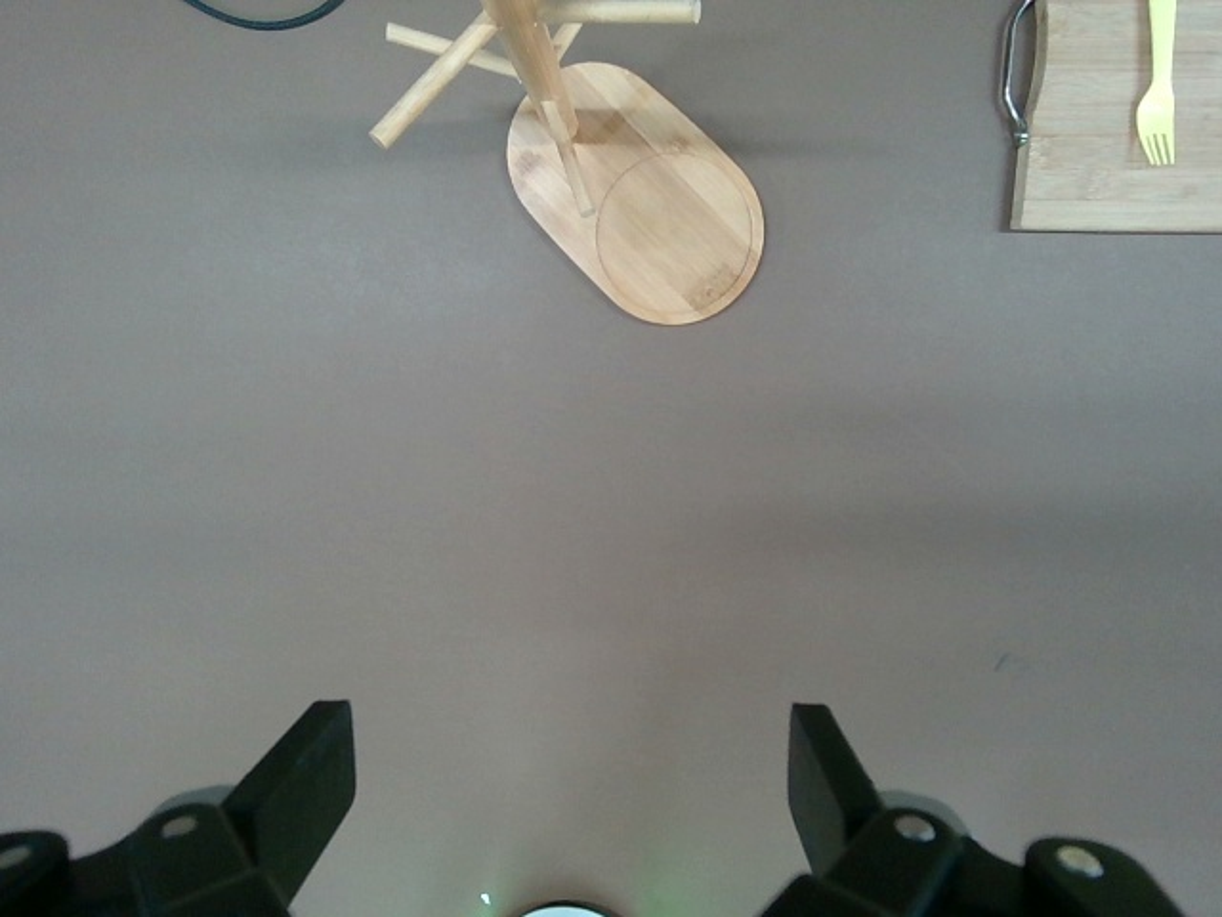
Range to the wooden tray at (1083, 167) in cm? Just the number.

54.5

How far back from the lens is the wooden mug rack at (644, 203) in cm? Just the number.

56.6

